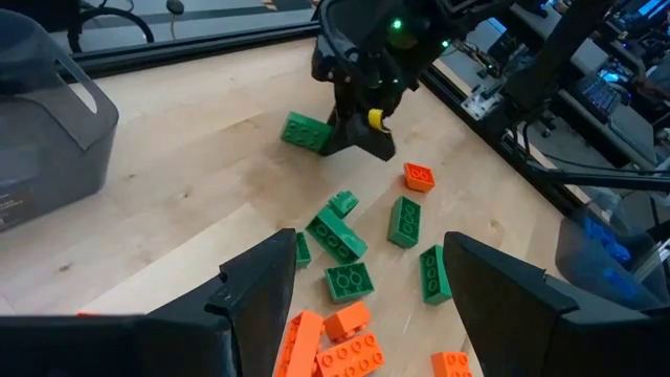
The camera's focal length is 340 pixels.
Where along the depth axis is the spot at (x=378, y=204), counting from the camera? Round it. Answer: 46 cm
Where along the depth axis is the spot at (x=354, y=191), counting from the camera? Round it. Answer: 45 cm
Where along the depth axis is the spot at (x=161, y=137), counting from the camera? Round it. Answer: 36 cm
Where along the depth axis is the spot at (x=542, y=324), counting from the camera? Round it. Answer: 6 cm
Where along the depth axis is the spot at (x=619, y=124), counting from the camera? Round it. Answer: 110 cm
